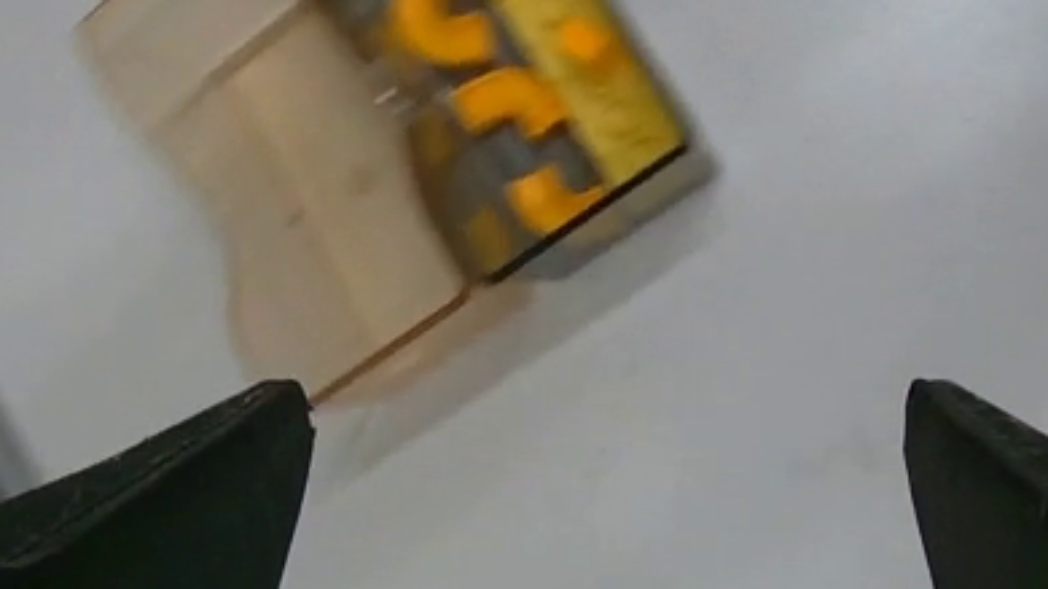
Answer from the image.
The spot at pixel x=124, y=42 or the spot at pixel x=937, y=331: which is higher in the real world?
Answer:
spot at pixel x=124, y=42
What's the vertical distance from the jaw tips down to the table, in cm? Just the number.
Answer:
21.0
